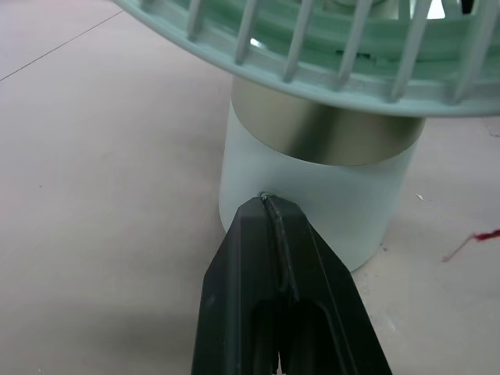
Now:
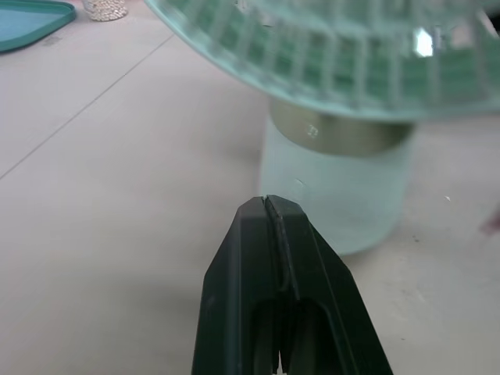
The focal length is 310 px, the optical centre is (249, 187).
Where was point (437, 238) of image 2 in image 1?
[407, 248]
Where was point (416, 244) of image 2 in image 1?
[382, 256]
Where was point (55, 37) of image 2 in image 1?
out of view
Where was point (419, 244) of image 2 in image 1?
[386, 255]
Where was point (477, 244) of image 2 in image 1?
[453, 254]
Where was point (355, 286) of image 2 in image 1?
on the gripper
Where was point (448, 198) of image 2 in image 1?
[417, 199]
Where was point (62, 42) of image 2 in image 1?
out of view
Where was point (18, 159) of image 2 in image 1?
out of view
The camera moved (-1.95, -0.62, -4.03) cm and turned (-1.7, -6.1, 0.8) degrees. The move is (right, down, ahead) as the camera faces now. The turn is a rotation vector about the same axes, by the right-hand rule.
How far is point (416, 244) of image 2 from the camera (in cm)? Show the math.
In image 1: (382, 256)
Lens distortion: small
With the camera's turn undone = (382, 256) rotated by (1.7, 6.1, -0.8) degrees = (423, 248)
Disparity in x = 423 - 416 = 7 px, too small to triangulate
Depth by eye ≈ 16.5 cm
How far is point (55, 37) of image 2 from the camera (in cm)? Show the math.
In image 1: out of view, so can't triangulate
Depth by eye ≈ 40.1 cm
